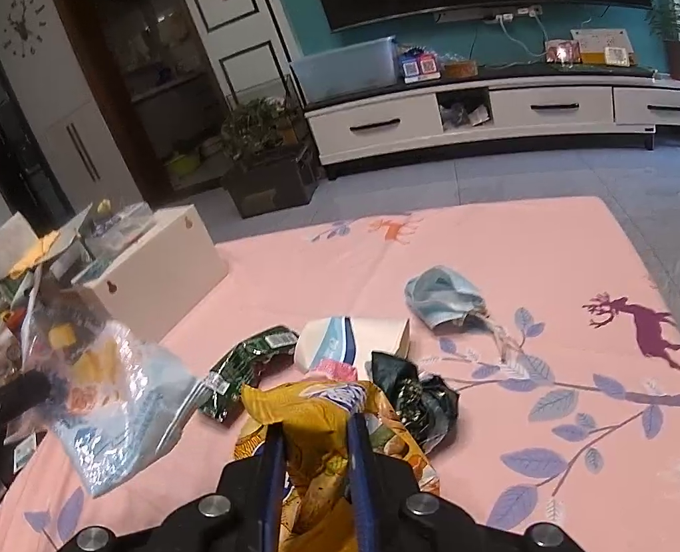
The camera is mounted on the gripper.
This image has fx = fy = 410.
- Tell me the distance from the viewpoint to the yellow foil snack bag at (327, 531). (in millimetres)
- ~108mm
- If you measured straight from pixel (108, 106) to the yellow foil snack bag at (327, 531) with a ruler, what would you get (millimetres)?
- ~3190mm
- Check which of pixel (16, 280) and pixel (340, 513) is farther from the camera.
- Pixel (16, 280)
